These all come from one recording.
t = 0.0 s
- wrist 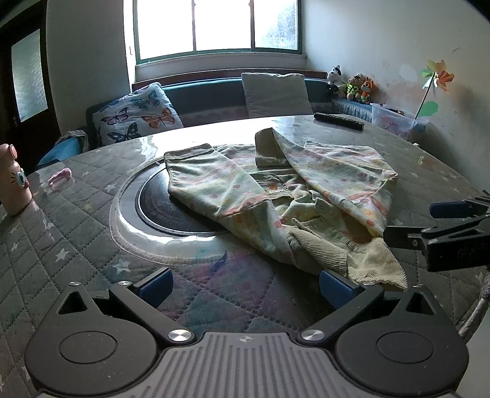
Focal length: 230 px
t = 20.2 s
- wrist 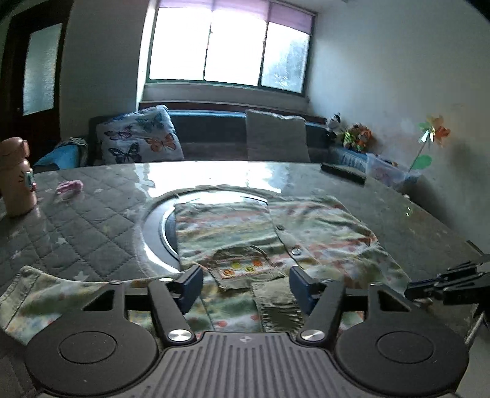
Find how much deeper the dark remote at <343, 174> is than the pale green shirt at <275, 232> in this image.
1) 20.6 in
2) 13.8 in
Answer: 2
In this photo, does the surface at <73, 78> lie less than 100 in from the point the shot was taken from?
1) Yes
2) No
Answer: 1
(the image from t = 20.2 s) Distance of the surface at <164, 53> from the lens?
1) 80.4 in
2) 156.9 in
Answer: 1
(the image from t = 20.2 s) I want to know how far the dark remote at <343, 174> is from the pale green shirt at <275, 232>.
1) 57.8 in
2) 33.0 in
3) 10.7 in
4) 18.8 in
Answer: 4
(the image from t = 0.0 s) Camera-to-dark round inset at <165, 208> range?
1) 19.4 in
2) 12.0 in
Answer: 2
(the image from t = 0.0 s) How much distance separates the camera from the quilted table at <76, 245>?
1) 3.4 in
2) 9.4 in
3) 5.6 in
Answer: 2
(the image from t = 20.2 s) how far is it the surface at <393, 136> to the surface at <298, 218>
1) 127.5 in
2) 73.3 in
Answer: 2
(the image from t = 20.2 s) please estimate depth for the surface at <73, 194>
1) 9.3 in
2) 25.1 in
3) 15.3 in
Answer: 3
